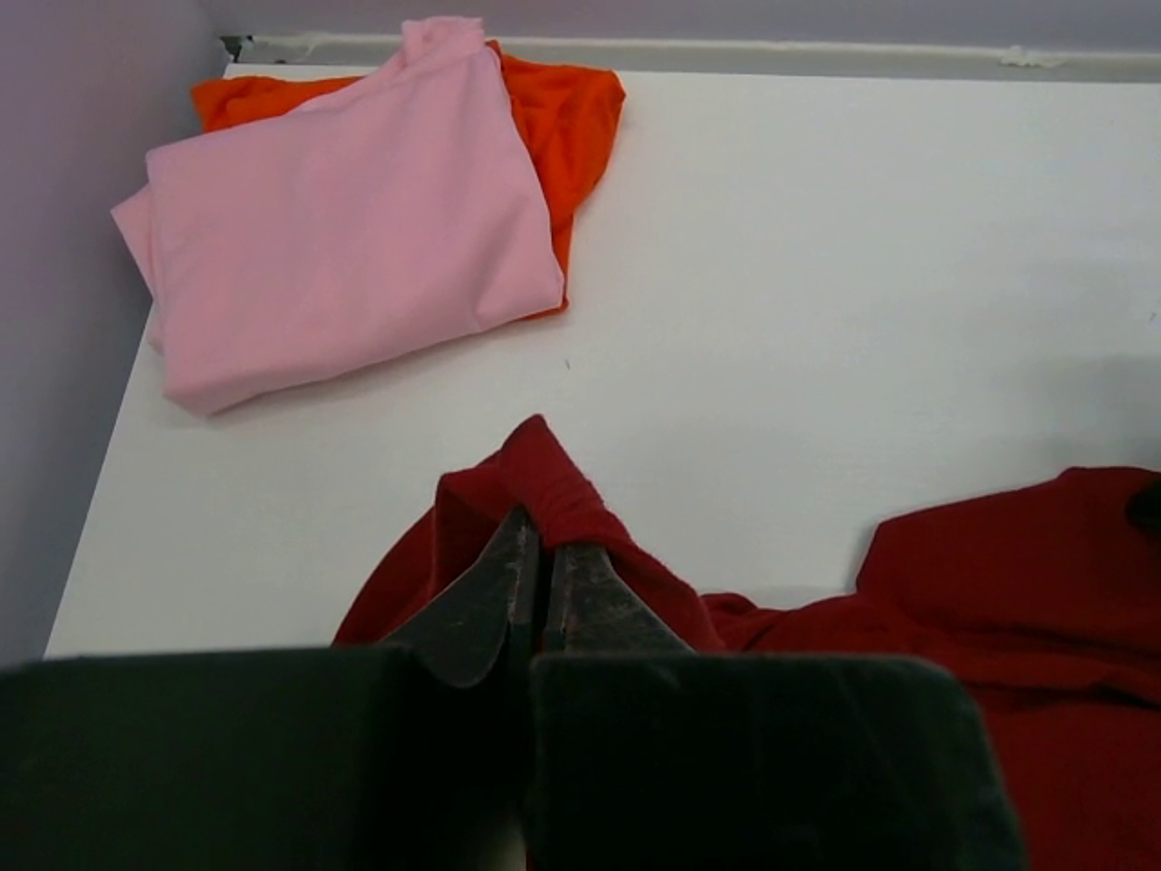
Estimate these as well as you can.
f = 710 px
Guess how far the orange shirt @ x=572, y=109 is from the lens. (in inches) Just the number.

18.5

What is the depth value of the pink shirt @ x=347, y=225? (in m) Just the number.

0.409

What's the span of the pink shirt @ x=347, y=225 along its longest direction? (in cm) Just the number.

24.5

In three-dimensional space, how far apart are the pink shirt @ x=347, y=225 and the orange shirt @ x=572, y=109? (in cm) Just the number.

17.2

